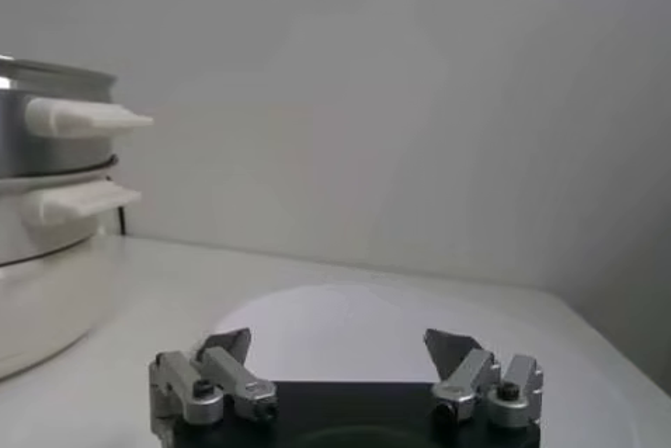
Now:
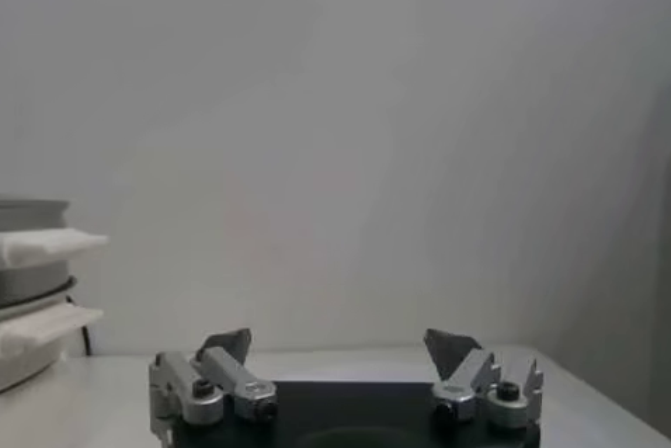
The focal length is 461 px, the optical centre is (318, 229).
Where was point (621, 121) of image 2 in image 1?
out of view
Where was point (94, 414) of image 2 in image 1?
[125, 290]
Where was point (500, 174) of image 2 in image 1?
[568, 113]
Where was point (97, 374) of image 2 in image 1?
[130, 253]
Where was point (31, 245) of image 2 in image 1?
[78, 115]
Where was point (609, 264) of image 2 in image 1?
[662, 227]
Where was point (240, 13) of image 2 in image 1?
out of view
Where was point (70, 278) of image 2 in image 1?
[113, 157]
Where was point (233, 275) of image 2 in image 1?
[270, 178]
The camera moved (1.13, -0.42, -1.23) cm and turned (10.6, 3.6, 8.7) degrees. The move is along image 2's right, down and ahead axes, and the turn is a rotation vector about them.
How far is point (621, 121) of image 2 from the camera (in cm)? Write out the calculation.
Match in image 1: out of view, so can't triangulate
Depth by eye ≈ 62.8 cm
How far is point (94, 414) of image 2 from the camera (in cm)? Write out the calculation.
Match in image 1: (125, 290)
Lens distortion: small
Without the rotation = (125, 290) rotated by (-10.6, -3.6, -8.7) degrees = (99, 417)
Parallax in x = 99 − 94 = 5 px, too small to triangulate
Depth by eye ≈ 47.4 cm
